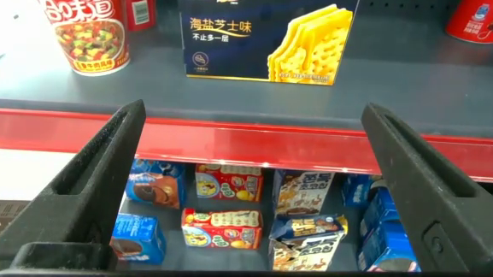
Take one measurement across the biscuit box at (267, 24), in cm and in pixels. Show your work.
Real span ≈ 15.0 cm
Endpoints: (180, 19), (349, 29)
Span in the image = √((349 - 180)² + (29 - 19)²) = 169 px
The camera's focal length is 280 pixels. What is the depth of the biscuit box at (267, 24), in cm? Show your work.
Distance = focal length · real span / span in the image = 280 · 15.0 / 169 = 24.9 cm
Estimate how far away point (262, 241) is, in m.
0.551
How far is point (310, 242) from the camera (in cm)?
42.6
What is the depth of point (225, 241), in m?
0.527
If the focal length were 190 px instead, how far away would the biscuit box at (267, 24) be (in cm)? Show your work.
Distance = focal length · real span / span in the image = 190 · 15.0 / 169 = 16.9 cm
